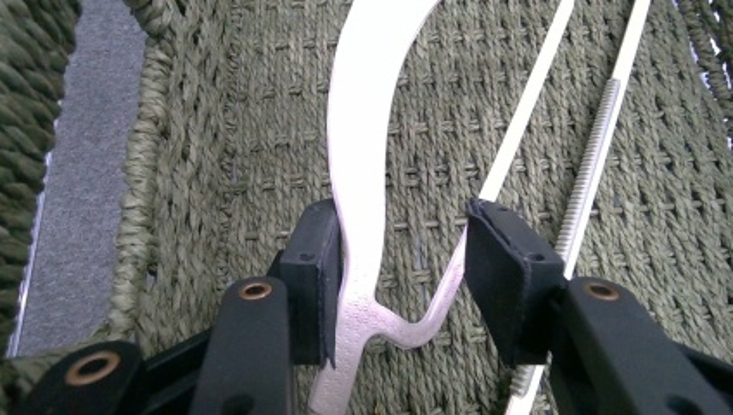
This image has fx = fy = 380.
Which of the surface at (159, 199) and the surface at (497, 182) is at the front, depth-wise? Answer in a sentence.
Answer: The nearer one is the surface at (159, 199).
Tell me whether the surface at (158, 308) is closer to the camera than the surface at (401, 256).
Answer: yes
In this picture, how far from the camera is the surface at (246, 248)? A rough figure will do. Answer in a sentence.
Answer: The camera is 0.16 metres from the surface at (246, 248).
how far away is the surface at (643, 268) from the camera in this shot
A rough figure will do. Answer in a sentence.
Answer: It's roughly 0.17 metres from the lens.
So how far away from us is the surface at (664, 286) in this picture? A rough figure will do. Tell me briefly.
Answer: Around 0.16 metres.
